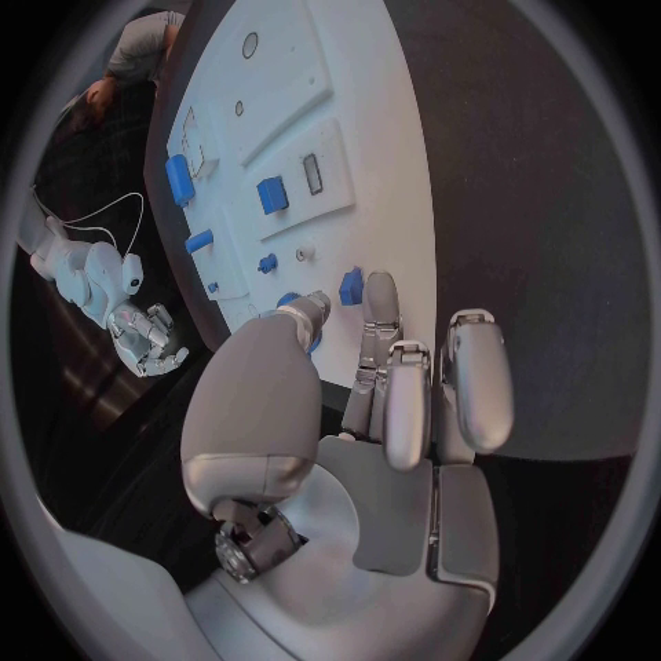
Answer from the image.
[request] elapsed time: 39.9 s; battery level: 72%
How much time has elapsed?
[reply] The elapsed time is 39.9 s.
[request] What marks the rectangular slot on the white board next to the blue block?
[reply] The slot has a dark outline around its edge.
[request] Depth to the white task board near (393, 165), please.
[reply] 99mm
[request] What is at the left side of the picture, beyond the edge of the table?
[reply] It is a pale robotic arm with a hand at its end.
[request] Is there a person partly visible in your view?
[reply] Yes, part of a person can be seen at the upper left.
